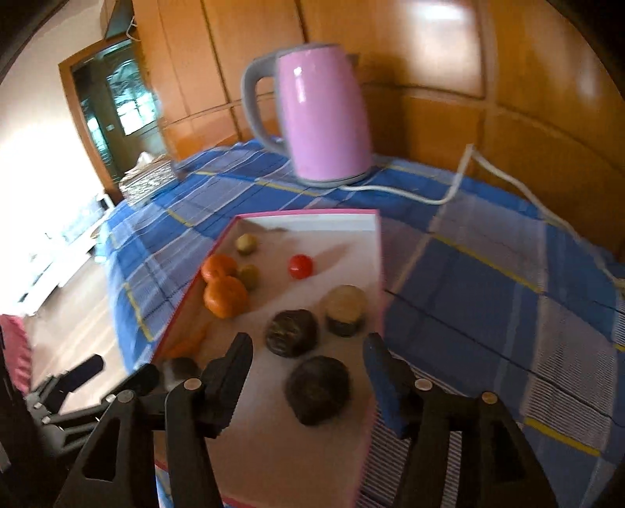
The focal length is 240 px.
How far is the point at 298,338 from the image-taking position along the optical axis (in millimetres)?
176

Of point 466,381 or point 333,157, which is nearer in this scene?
point 466,381

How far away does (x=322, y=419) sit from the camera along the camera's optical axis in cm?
13.6

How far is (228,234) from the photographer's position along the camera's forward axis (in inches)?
11.59

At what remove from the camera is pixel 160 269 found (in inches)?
12.25

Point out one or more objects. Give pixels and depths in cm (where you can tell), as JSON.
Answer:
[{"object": "orange", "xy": [225, 297], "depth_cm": 21.1}, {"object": "tray", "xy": [376, 274]}]

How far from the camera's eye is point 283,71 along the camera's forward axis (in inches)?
10.20

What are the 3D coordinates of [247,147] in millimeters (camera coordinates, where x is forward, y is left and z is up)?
(676, 193, 399)

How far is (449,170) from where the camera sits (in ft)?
1.246

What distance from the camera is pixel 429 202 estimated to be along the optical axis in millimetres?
306

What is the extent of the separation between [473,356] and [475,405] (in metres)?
0.133

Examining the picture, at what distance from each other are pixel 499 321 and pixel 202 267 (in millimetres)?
311

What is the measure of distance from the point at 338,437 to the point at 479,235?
0.938 ft

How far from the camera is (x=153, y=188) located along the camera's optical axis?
0.549 meters

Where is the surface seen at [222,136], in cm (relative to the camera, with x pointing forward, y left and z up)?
(79.4, 33.3, 53.5)

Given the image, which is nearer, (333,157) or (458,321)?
(458,321)

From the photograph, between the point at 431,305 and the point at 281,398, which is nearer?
the point at 281,398

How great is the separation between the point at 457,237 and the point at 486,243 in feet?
0.139
